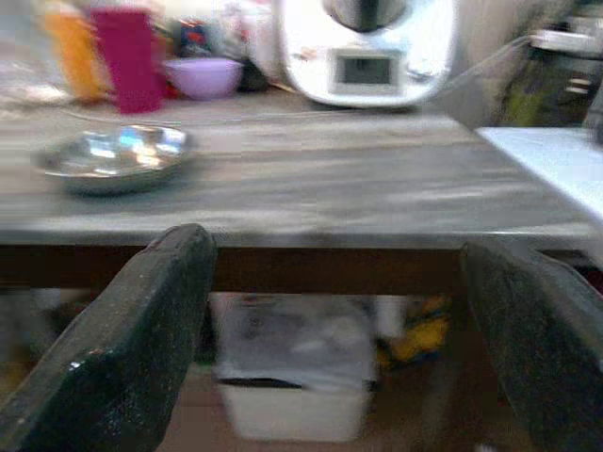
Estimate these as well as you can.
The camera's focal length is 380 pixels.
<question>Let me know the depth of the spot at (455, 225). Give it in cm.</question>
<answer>31.8 centimeters</answer>
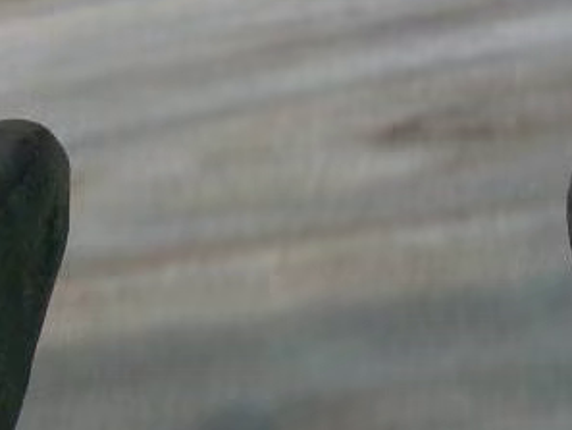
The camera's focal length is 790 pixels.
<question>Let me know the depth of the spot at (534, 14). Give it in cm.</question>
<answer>24.8 centimeters</answer>
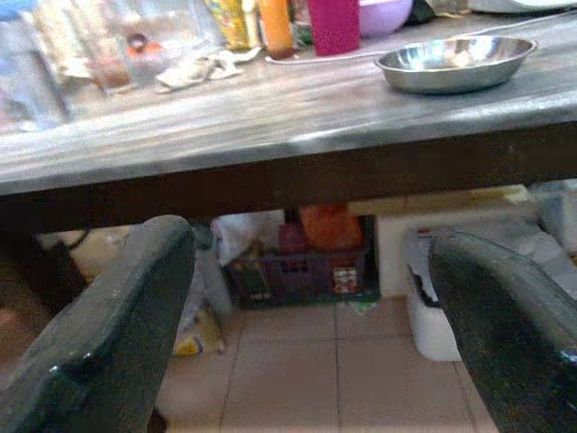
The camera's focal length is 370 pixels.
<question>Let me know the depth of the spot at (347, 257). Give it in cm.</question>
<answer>98.3 centimeters</answer>
